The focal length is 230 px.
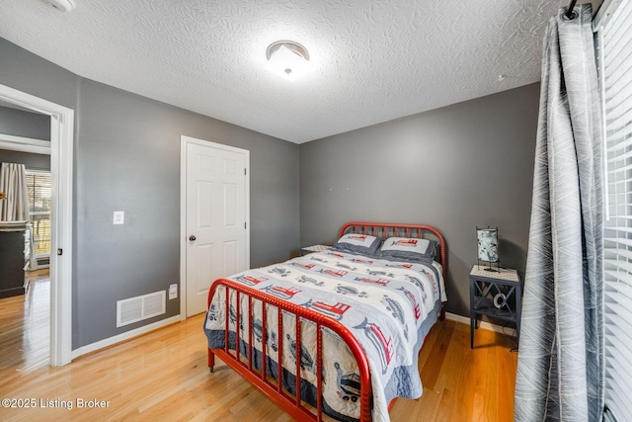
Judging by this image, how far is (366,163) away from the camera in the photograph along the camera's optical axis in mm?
3334

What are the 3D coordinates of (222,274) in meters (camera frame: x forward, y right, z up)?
(3.11, -1.27, -0.86)

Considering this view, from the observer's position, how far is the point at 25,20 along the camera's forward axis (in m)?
1.44

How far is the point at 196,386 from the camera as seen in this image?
1671 mm

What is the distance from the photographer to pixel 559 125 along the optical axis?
39.0 inches

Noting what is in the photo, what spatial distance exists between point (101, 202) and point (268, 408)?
2.31 m

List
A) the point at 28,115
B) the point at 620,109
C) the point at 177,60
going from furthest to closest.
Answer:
the point at 28,115
the point at 177,60
the point at 620,109

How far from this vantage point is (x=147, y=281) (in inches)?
96.7

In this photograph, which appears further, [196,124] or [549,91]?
[196,124]

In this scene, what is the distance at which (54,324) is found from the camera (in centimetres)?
190

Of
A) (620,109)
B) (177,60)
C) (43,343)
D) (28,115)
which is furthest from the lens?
(28,115)

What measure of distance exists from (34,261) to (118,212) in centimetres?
428

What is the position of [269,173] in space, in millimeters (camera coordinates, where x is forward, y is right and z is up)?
(3729, -766, 613)

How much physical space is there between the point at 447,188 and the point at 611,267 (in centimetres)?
177

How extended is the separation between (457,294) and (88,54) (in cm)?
412

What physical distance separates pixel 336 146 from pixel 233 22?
240 centimetres

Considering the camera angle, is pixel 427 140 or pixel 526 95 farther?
pixel 427 140

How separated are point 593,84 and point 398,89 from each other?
5.03 feet

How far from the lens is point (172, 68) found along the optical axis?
1935 millimetres

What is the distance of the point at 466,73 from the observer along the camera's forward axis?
2025 mm

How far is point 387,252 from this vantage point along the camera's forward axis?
273 cm

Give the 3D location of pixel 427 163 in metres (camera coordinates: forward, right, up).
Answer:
(2.81, 1.37, 0.58)

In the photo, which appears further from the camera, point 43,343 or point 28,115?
point 28,115
